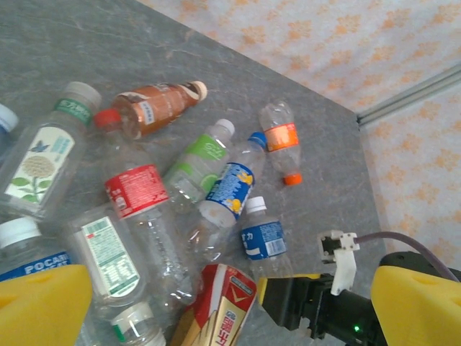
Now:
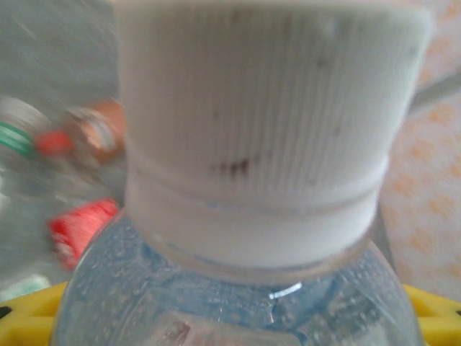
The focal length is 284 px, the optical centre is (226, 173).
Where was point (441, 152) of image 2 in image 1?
[427, 145]
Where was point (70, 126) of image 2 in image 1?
[120, 104]
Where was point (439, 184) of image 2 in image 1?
[424, 174]
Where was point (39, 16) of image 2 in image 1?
[87, 13]
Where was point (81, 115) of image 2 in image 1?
[128, 95]
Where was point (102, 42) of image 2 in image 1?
[136, 36]
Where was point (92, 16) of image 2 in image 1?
[128, 14]
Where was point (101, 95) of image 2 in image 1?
[136, 81]
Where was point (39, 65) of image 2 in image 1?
[89, 54]
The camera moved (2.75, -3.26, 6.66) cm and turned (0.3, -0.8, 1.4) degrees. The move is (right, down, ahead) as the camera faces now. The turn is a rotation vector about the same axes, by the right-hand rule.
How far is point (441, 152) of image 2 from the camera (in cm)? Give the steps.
Same point in image 1: (427, 145)
Lens distortion: small
Without the rotation = (427, 145) rotated by (-0.3, 0.8, -1.4) degrees = (432, 141)
Disparity in y = 141 - 152 = -11 px
Pixels from centre = 141 - 173 = -32 px
Depth = (focal length · move down - pixels from centre · move ahead) / disparity = (284 · (-3.26) - (-32) · 6.66) / (-11) = (-925.84 - (-213.12)) / (-11) = -712.72 / (-11) = 64.8 cm
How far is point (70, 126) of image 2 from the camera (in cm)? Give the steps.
Same point in image 1: (120, 104)
Lens distortion: small
Without the rotation = (120, 104) rotated by (-0.3, 0.8, -1.4) degrees = (123, 108)
Disparity in x = 123 - 70 = 53 px
Pixels from centre = 123 - 226 = -103 px
Depth = (focal length · move right - pixels from centre · move ahead) / disparity = (284 · 2.75 - (-103) · 6.66) / 53 = (781 - (-685.98)) / 53 = 1466.98 / 53 = 27.7 cm
